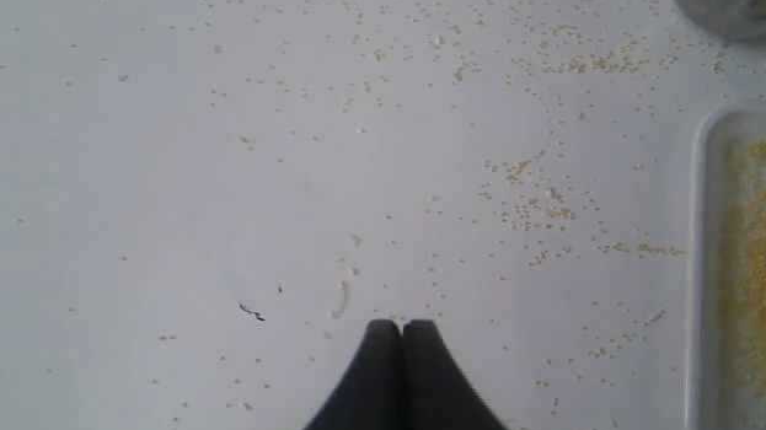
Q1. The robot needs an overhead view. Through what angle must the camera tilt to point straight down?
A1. roughly 16 deg

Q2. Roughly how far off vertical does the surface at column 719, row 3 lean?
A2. roughly 6 deg

